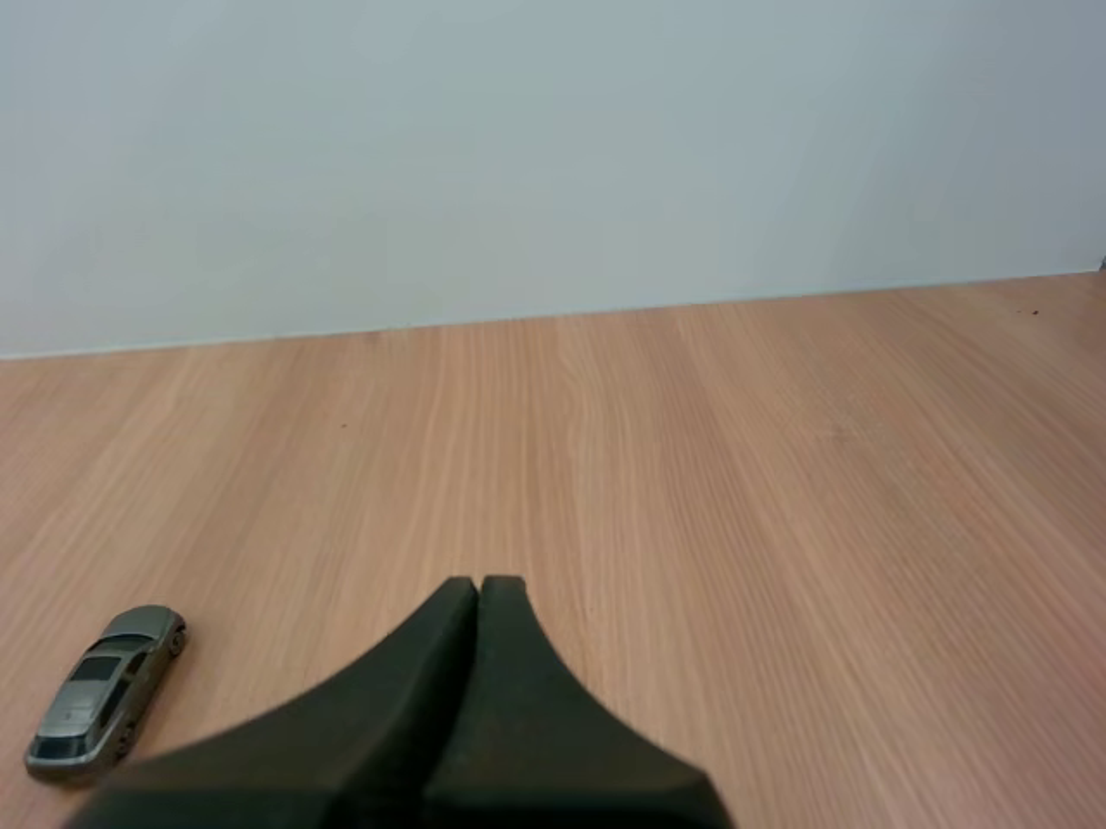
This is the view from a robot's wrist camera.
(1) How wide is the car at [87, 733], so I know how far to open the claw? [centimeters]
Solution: 2.8 centimeters
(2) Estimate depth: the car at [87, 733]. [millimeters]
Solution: 217 millimeters
